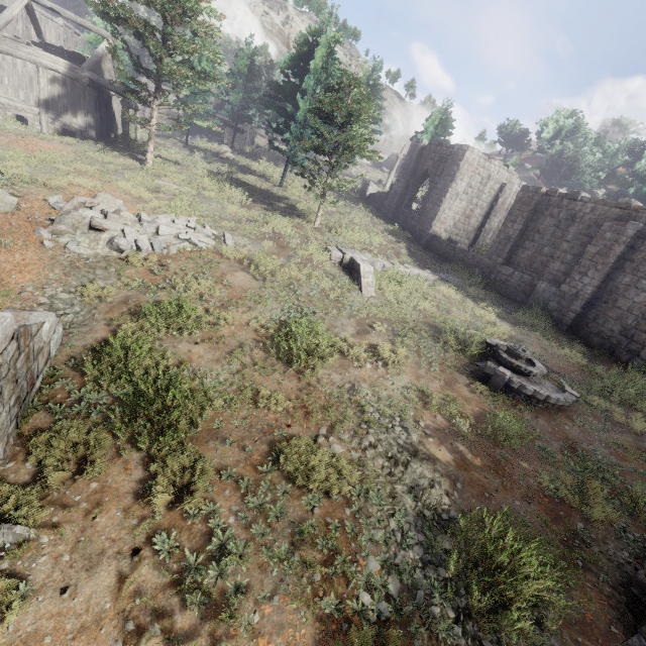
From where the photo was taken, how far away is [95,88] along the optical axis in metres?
21.7

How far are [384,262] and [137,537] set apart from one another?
1441 cm

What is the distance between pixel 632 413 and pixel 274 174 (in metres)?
29.7

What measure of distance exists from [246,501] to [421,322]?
31.6ft

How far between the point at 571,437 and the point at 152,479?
33.3 ft

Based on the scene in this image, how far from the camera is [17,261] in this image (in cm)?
828

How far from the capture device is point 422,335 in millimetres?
11883

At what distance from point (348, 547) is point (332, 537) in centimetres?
29

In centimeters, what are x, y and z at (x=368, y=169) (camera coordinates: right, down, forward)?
(798, -2676, 5616)

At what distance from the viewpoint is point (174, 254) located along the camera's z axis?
1140cm

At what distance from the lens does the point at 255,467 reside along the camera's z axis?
235 inches

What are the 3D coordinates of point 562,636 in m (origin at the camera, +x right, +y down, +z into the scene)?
(3.46, 4.53, 4.66)

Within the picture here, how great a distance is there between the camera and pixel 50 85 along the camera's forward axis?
19.8 metres

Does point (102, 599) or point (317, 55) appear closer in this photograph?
point (102, 599)

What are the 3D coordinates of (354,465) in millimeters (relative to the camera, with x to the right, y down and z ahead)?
(628, 2822, 6383)

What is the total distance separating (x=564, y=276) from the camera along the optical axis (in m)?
16.0

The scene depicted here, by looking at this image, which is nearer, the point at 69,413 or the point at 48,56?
the point at 69,413

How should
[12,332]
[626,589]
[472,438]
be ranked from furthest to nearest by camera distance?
[472,438] > [626,589] > [12,332]

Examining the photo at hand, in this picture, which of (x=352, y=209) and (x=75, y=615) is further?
(x=352, y=209)

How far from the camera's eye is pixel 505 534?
583 centimetres

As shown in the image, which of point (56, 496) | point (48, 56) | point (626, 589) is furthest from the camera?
point (48, 56)

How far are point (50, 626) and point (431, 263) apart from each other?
68.9 ft

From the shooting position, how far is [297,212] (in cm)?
2009
